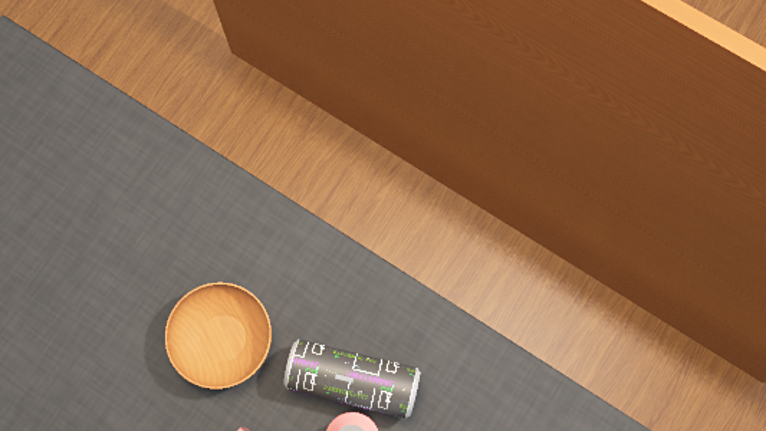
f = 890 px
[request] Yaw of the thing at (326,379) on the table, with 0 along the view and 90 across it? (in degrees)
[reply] About 80°.
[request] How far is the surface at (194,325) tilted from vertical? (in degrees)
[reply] About 63°.
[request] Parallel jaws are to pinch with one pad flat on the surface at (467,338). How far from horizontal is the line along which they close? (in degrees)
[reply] About 90°.
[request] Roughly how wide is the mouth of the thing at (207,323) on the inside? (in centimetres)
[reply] About 10.7 cm.
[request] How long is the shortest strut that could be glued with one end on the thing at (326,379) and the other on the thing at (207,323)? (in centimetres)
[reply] About 2.4 cm.
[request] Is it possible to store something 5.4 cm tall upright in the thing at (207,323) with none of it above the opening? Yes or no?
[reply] No.
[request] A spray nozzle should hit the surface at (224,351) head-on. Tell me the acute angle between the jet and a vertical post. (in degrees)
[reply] About 0°.
